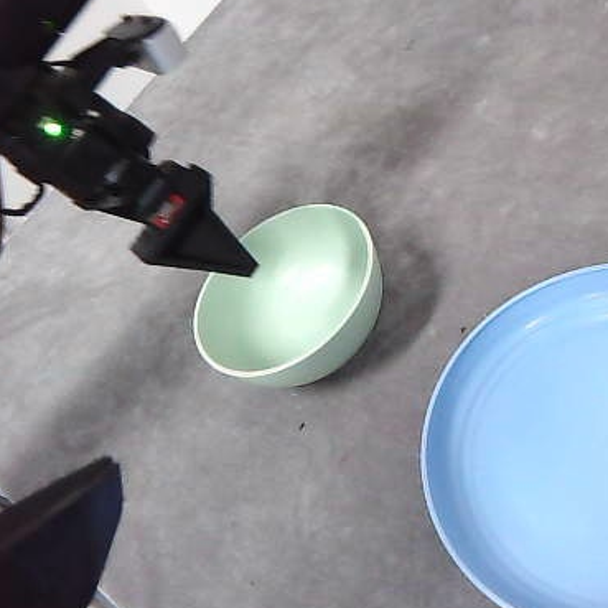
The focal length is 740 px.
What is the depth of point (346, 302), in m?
0.513
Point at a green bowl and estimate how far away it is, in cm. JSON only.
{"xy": [284, 327], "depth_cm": 52.4}
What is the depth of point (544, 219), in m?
0.488
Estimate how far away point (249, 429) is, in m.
0.495
